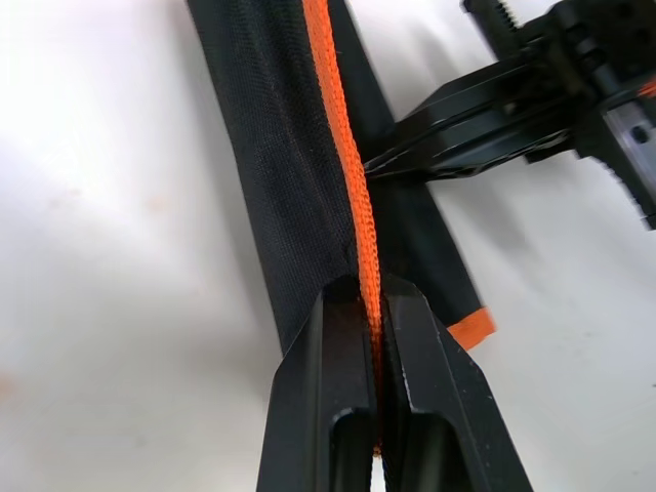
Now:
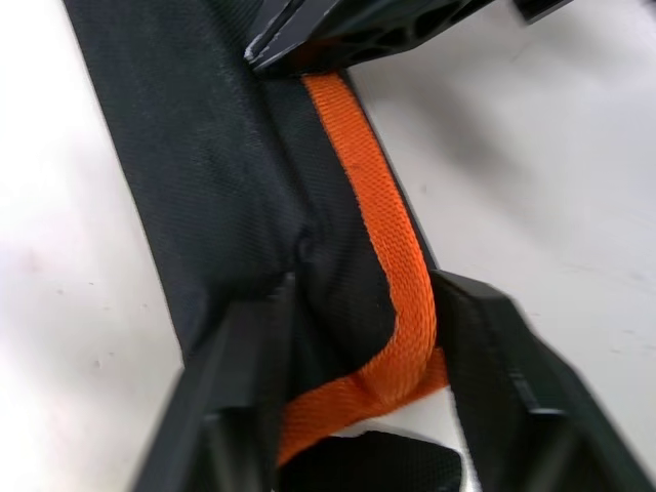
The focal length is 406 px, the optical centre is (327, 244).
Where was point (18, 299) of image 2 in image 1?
[148, 239]
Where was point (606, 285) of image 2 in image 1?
[551, 302]
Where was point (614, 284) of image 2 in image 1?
[556, 302]
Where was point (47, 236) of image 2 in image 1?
[174, 196]
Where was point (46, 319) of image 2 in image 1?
[168, 258]
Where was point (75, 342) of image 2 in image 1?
[189, 279]
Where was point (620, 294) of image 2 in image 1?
[560, 309]
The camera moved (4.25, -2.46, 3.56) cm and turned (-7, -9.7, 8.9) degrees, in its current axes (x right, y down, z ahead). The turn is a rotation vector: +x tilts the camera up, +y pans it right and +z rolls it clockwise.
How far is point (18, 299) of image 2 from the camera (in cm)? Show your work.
Same point in image 1: (148, 239)
Lens distortion: small
Corrected for the turn = (148, 239) rotated by (7, 9.7, -8.9) degrees = (222, 212)
Shift in x = 222 − 18 = 204 px
Pixels from centre = 222 − 327 = -105 px
Depth = (focal length × move right − pixels from centre × move ahead) / shift = (406 × 4.25 − (-105) × 3.56) / 204 = (1725.5 − (-373.8)) / 204 = 2099.3 / 204 = 10.3 cm
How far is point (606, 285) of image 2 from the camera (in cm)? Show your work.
Same point in image 1: (551, 302)
Lens distortion: small
Corrected for the turn = (551, 302) rotated by (7, 9.7, -8.9) degrees = (653, 211)
Shift in y = 211 − 285 = -74 px
Pixels from centre = 211 − 244 = -33 px
Depth = (focal length × move down − pixels from centre × move ahead) / shift = (406 × (-2.46) − (-33) × 3.56) / (-74) = (-998.76 − (-117.48)) / (-74) = -881.28 / (-74) = 11.9 cm
